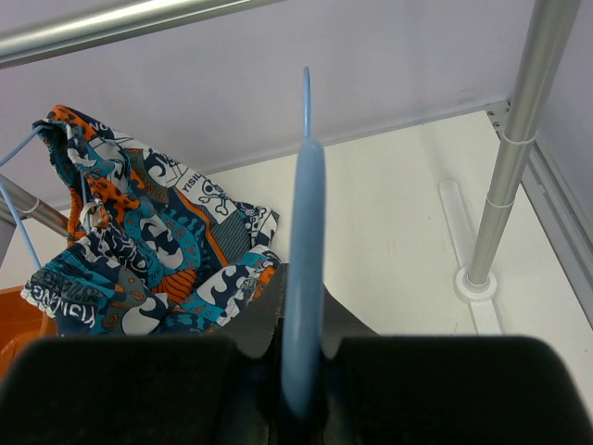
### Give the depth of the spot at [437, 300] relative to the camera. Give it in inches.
21.6 in

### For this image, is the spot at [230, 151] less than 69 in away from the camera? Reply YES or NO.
YES

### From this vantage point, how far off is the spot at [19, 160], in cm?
75.3 cm

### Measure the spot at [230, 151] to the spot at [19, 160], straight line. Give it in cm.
44.0 cm

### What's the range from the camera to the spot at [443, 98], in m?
0.699 m

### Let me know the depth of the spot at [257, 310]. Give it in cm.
9.5 cm

